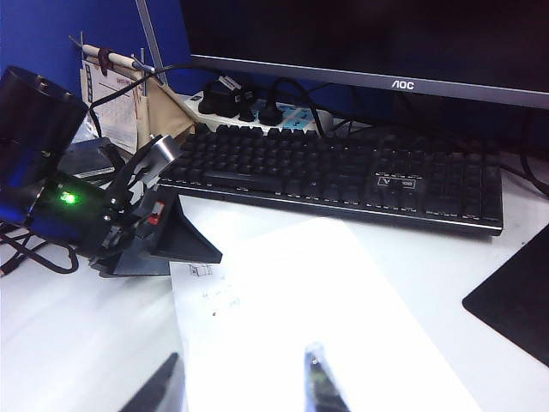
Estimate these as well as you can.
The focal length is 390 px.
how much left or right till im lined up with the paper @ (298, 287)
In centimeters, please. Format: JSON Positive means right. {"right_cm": 2.3}
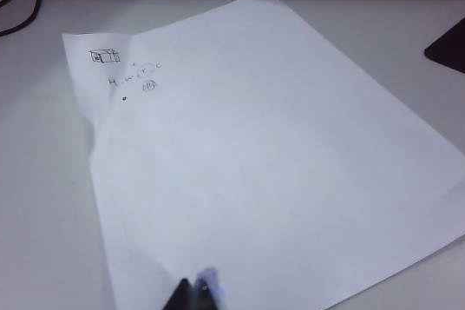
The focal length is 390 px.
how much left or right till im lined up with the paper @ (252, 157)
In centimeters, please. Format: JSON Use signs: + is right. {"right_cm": 2.1}
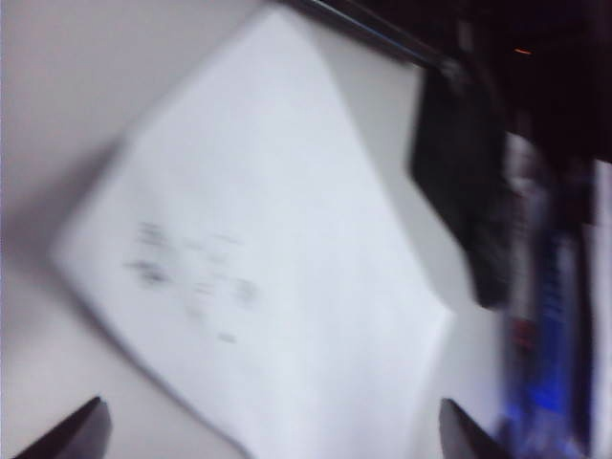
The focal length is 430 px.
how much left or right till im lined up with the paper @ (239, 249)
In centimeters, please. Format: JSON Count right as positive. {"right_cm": -2.8}
